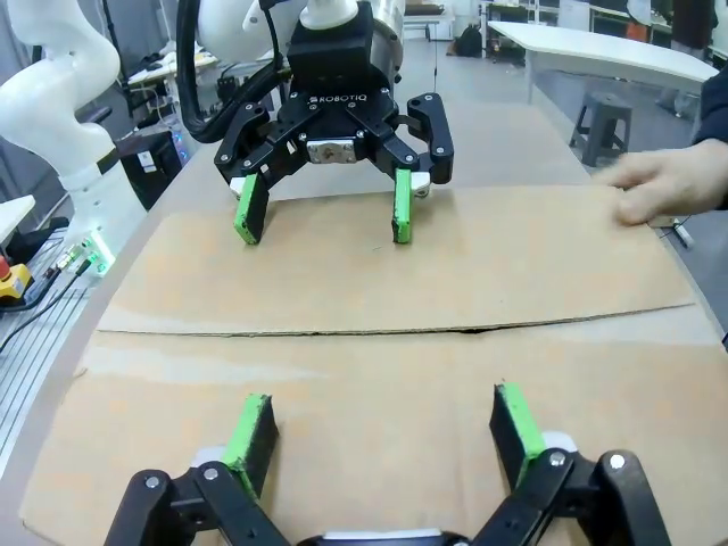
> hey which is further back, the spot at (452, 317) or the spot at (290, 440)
the spot at (452, 317)
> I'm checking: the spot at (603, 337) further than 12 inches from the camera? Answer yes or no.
no
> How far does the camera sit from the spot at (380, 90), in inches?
approximately 9.7 inches
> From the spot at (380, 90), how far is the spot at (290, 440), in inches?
approximately 8.4 inches
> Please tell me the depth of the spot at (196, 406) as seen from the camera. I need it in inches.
approximately 6.2 inches
